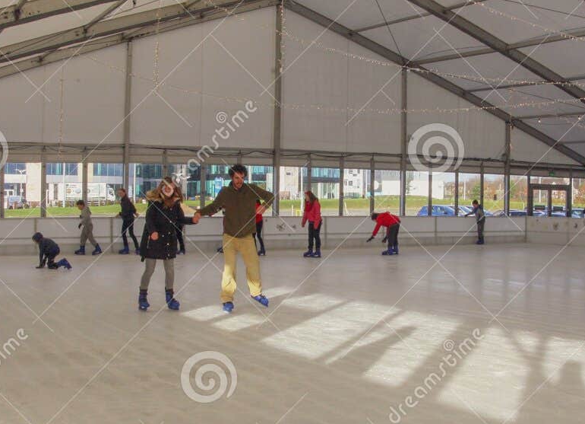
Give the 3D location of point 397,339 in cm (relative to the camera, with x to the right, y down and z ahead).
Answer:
(106, 128, 867)

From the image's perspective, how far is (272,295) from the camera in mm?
12306

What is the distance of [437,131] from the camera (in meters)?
27.8

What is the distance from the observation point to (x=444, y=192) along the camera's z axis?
28576 millimetres

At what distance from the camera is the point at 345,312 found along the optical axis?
1061 centimetres

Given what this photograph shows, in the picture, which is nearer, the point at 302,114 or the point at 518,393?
the point at 518,393

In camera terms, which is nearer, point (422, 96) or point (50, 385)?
point (50, 385)

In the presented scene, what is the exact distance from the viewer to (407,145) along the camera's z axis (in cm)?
2741

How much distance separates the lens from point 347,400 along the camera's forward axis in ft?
20.2

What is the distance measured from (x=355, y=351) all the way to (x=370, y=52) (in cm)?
1927

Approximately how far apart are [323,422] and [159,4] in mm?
14705

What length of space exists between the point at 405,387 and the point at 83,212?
1543 cm

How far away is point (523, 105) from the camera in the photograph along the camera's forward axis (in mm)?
27536

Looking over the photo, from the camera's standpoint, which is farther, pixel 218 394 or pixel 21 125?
pixel 21 125

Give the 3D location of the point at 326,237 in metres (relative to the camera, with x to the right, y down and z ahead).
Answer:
(0.99, 0.77, 25.47)

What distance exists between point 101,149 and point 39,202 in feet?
6.77

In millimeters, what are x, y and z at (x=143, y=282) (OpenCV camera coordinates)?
(-1793, 852, 10590)

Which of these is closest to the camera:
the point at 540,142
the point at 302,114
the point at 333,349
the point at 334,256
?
the point at 333,349

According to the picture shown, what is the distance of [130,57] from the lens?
74.4 feet

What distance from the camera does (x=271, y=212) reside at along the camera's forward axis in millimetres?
25083

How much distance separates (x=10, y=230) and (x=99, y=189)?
247cm

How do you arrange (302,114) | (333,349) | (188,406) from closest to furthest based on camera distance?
(188,406)
(333,349)
(302,114)

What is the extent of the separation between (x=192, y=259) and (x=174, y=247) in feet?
28.3
